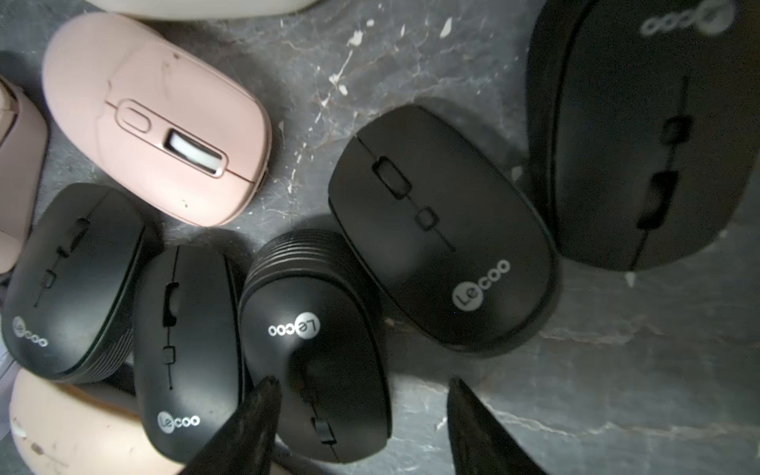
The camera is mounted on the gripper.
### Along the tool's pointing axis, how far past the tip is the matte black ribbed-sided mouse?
1.1 centimeters

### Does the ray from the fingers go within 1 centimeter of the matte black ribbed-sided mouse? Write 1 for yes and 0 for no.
0

